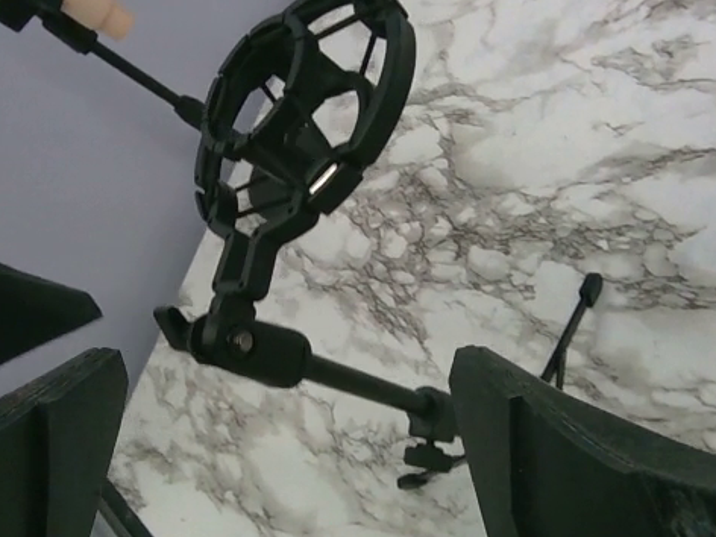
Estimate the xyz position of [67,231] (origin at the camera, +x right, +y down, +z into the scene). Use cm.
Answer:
(-32.5, -4.2, 64.3)

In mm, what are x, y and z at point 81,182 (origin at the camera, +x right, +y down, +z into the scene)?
(-309, -96, 643)

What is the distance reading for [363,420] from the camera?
479 mm

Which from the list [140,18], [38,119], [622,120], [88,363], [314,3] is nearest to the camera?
[88,363]

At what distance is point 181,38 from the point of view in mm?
691

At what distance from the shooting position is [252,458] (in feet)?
1.767

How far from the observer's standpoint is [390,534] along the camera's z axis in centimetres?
42.9

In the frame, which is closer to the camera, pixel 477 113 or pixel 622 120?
pixel 622 120

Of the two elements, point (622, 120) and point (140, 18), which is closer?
point (622, 120)

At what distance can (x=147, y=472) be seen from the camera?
629 mm

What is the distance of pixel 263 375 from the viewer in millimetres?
188

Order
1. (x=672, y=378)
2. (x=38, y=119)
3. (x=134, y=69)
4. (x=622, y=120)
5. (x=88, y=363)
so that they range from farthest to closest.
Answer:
(x=38, y=119) > (x=134, y=69) > (x=622, y=120) > (x=672, y=378) > (x=88, y=363)

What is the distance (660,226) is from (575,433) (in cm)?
34.5

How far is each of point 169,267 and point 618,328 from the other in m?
0.536

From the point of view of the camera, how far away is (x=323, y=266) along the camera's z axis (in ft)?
1.866

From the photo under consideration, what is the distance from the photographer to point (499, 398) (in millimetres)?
115

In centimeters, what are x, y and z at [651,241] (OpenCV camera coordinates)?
(18.5, -1.7, 39.1)

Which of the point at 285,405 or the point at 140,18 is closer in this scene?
the point at 285,405

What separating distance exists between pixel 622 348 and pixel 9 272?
0.346m

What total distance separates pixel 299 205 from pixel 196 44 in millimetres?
608

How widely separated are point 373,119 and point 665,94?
0.327 metres

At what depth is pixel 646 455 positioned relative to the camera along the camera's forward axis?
0.080 m

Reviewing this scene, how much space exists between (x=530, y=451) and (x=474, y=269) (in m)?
0.371
